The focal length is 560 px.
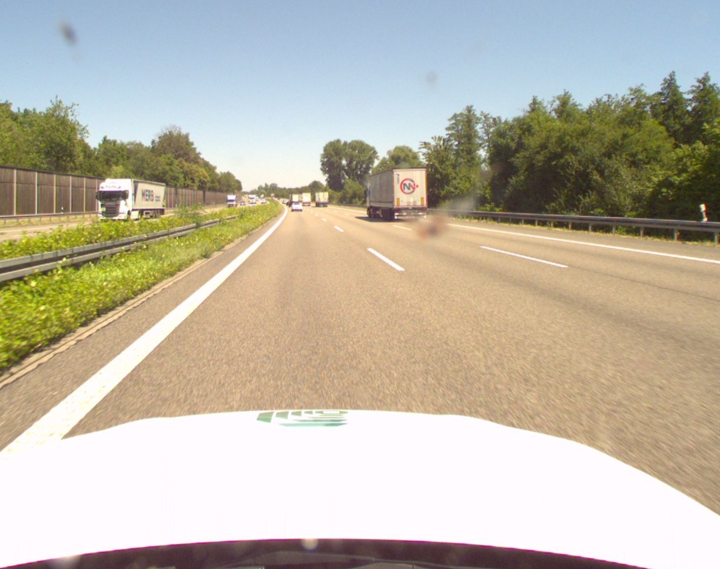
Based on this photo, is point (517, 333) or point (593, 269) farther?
point (593, 269)

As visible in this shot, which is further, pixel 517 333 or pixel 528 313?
pixel 528 313

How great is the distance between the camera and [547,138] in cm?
3640

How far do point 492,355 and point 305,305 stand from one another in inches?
139

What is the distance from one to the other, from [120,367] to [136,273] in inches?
215

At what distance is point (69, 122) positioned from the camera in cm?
5492

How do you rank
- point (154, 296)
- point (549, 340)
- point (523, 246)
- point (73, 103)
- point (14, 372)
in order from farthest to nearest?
point (73, 103) → point (523, 246) → point (154, 296) → point (549, 340) → point (14, 372)

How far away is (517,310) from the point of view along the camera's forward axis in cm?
823

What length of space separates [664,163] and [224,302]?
1186 inches

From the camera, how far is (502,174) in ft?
153

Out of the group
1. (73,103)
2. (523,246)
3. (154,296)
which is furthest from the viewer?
(73,103)

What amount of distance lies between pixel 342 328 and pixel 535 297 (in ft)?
12.2

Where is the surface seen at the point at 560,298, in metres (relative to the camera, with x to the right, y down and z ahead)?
(3.02, 0.15, 9.29)

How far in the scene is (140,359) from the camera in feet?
18.4

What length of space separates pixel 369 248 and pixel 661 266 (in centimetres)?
825

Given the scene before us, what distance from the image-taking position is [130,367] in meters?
5.28

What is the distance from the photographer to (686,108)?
6020 cm

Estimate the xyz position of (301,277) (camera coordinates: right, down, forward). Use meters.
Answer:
(-1.30, -0.18, 11.78)

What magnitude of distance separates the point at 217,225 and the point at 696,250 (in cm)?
1871

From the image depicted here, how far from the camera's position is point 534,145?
126 feet

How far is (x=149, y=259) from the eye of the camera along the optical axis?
12.7m

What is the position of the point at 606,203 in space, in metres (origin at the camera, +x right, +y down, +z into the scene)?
(13.12, -4.50, 31.95)
